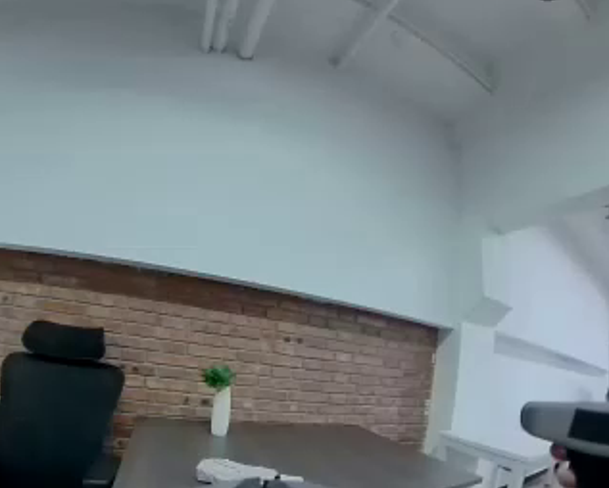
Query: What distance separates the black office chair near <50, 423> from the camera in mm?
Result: 668 mm
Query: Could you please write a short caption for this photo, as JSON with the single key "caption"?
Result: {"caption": "An office with a dark desk, a black chair and a green plant in a white vase in front of a brick wall"}
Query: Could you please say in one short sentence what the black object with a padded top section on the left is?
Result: It is an office chair with a headrest.
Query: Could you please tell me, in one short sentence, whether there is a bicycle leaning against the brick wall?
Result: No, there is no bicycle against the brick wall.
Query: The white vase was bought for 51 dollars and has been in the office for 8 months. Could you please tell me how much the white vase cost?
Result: 51 dollars
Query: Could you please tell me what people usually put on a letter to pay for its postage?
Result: A postage stamp
